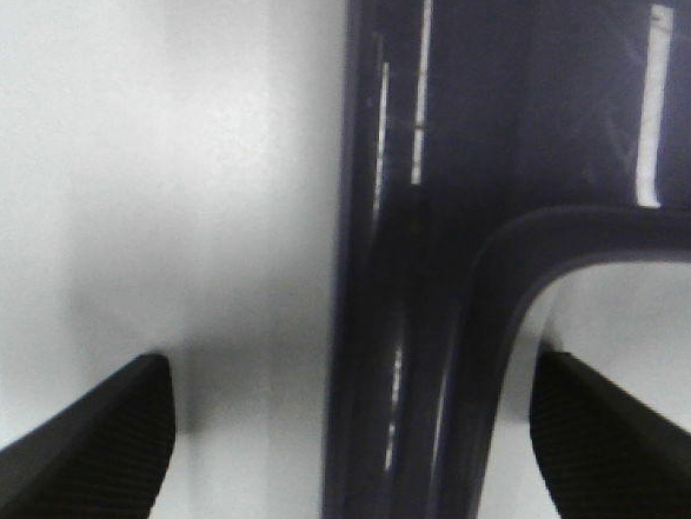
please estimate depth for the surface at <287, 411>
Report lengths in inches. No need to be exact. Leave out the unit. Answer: 5
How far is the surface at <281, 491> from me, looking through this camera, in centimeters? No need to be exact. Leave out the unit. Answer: 15
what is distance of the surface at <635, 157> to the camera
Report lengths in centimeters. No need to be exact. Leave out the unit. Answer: 12
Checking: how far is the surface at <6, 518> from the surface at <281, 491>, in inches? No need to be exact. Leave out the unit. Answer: 3
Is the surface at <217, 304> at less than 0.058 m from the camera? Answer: No.
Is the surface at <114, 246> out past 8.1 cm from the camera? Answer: Yes.
